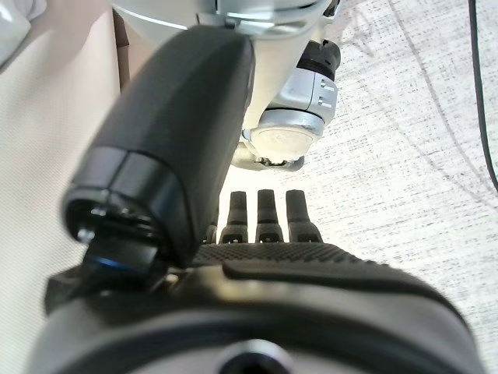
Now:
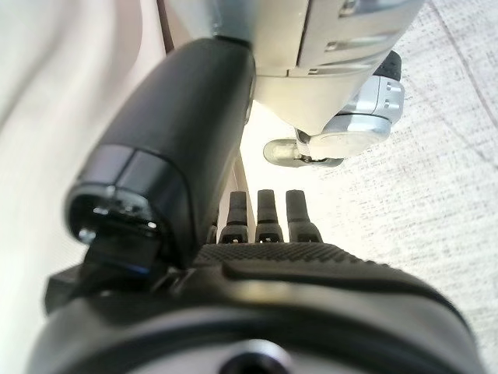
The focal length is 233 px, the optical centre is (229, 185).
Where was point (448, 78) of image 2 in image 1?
[403, 89]
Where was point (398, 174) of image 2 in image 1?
[353, 180]
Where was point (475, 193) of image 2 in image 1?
[425, 201]
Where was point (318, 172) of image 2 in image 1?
[279, 176]
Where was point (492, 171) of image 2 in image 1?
[442, 180]
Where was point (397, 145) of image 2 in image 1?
[353, 152]
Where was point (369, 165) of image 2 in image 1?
[326, 171]
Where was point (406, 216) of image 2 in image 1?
[360, 221]
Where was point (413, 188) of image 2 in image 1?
[367, 194]
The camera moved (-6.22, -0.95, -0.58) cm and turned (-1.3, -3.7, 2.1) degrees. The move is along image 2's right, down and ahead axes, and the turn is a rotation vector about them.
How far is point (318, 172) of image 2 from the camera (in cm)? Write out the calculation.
In image 1: (279, 176)
Lens distortion: small
With the camera's turn undone = (279, 176) rotated by (1.3, 3.7, -2.1) degrees = (295, 168)
Disparity in x = 295 - 318 = -23 px
Pixels from centre = 295 - 229 = 66 px
Depth = (focal length * move right - pixels from centre * move ahead) / disparity = (233 * (-6.22) - 66 * (-0.58)) / (-23) = (-1449.26 - (-38.28)) / (-23) = -1410.98 / (-23) = 61.3 cm
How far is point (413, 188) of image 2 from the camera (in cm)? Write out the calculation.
In image 1: (367, 194)
Lens distortion: small
With the camera's turn undone = (367, 194) rotated by (1.3, 3.7, -2.1) degrees = (388, 183)
Disparity in x = 388 - 413 = -25 px
Pixels from centre = 388 - 229 = 159 px
Depth = (focal length * move right - pixels from centre * move ahead) / disparity = (233 * (-6.22) - 159 * (-0.58)) / (-25) = (-1449.26 - (-92.22)) / (-25) = -1357.04 / (-25) = 54.3 cm
